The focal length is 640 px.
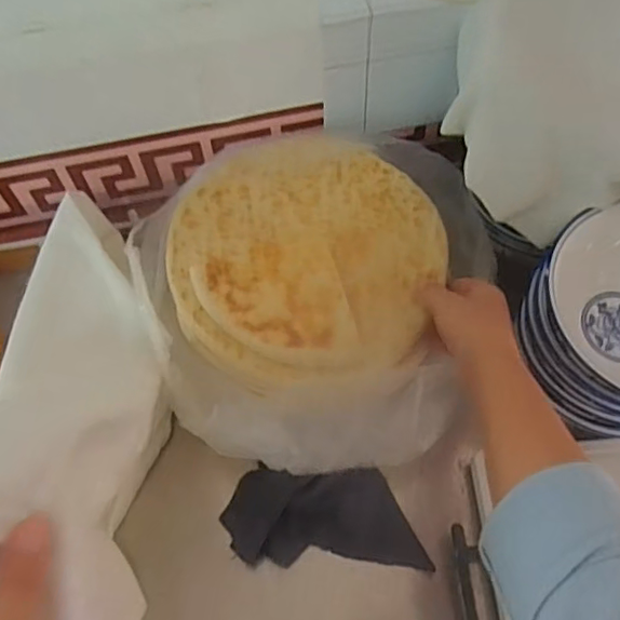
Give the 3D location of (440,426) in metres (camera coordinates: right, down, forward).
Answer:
(0.121, 0.108, 0.589)

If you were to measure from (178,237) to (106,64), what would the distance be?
0.180 m

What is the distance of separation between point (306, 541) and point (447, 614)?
0.147 metres

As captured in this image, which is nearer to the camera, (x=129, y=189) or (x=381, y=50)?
(x=381, y=50)

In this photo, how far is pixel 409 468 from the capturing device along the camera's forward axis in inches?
25.53

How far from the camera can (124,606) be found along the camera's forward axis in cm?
58.0

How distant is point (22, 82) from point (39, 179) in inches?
3.84

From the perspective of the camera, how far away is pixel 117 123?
0.632 meters

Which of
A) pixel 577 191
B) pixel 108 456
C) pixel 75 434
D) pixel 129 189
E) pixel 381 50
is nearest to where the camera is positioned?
pixel 75 434

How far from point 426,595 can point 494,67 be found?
47.8cm

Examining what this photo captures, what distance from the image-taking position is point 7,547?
31.5 centimetres

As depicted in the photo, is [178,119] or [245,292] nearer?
[245,292]

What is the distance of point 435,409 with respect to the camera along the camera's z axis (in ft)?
1.919

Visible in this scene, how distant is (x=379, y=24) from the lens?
0.579 metres

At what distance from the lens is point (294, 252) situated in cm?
57.6

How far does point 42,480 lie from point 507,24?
18.93 inches

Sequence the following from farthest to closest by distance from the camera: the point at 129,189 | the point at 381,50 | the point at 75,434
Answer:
1. the point at 129,189
2. the point at 381,50
3. the point at 75,434

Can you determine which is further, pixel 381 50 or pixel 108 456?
pixel 381 50

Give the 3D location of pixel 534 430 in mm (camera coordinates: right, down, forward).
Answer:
(148, 80, 420)

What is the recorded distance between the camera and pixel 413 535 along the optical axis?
0.610 meters

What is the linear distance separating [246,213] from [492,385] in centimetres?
29.5

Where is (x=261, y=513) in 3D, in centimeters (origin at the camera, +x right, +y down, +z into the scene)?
(-4.6, 19.5, 60.7)

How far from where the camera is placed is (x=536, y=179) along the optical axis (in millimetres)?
528
